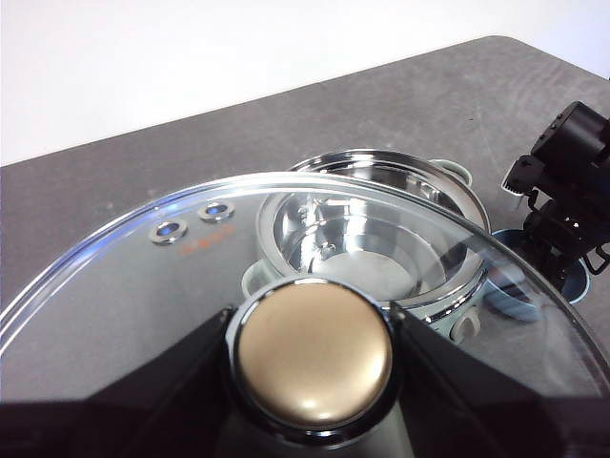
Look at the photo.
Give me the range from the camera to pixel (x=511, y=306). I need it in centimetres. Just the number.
46.6
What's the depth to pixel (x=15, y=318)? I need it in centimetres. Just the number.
16.0
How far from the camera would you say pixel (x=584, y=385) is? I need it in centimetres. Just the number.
14.3
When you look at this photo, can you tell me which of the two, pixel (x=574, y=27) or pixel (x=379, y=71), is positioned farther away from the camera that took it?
pixel (x=574, y=27)
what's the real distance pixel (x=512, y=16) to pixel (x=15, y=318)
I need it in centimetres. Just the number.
130.3
